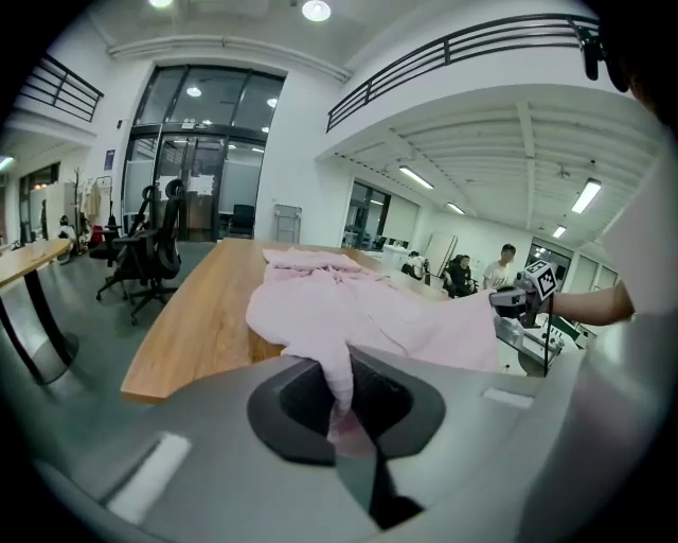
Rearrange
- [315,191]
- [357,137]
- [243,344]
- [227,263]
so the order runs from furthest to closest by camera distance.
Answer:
[315,191]
[357,137]
[227,263]
[243,344]

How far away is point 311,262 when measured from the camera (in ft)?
2.064

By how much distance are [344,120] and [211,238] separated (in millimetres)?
3865

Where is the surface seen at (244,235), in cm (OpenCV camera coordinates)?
(-214.5, -75.7, 335.8)

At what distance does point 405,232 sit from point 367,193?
93.30 inches

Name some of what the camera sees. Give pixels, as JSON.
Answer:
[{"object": "railed mezzanine", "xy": [455, 48]}]

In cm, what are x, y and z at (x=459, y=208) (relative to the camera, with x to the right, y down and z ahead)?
(392.2, -193.9, 422.5)

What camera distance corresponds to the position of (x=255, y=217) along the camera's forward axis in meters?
3.364

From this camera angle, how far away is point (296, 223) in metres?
3.761

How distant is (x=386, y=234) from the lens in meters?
5.704

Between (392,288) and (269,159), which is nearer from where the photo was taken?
(392,288)

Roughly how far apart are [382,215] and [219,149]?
5221 millimetres

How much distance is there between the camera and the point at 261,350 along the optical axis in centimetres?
23.7

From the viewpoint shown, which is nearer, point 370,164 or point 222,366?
point 222,366

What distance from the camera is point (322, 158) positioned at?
11.046 feet

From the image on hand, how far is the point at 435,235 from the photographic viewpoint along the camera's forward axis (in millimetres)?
6043

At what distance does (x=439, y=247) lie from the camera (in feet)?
19.322

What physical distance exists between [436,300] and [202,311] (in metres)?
0.782
